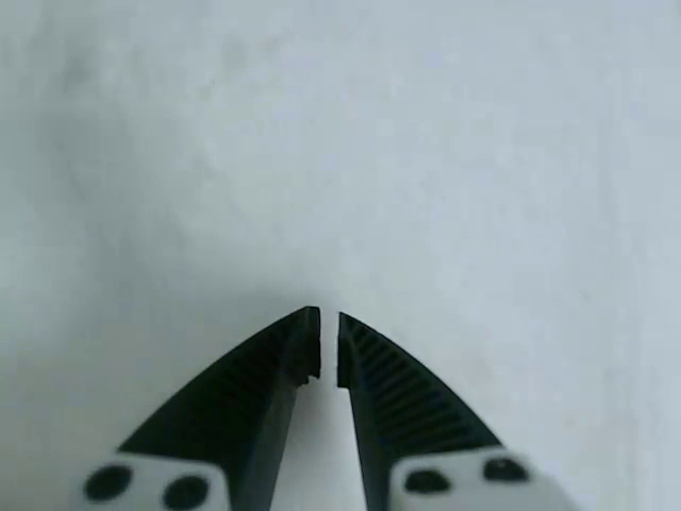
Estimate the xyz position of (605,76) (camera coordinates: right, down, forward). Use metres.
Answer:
(0.078, -0.055, 0.146)

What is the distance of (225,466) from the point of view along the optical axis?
79 mm

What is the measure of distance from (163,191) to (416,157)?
7.7cm

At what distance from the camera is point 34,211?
14.4 centimetres

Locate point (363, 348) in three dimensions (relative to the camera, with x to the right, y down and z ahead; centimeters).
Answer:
(0.3, 2.2, 11.6)

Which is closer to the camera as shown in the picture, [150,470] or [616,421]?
[150,470]

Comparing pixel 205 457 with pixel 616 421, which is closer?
pixel 205 457

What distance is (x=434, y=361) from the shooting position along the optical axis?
5.42 inches

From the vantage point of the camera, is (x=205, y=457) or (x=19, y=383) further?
(x=19, y=383)

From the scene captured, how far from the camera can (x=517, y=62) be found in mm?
147

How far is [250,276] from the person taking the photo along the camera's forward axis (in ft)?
0.46

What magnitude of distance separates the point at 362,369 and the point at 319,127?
7.6cm

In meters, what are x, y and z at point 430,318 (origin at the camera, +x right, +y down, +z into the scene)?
(0.023, 0.018, 0.139)

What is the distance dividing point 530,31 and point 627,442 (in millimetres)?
124

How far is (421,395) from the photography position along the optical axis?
9.9cm

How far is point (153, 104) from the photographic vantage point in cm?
14.7

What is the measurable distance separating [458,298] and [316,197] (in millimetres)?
51

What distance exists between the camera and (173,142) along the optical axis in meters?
0.15

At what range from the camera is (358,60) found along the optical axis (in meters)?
0.15

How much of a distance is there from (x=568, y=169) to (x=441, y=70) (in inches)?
1.91

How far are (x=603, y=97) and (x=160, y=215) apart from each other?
138 millimetres
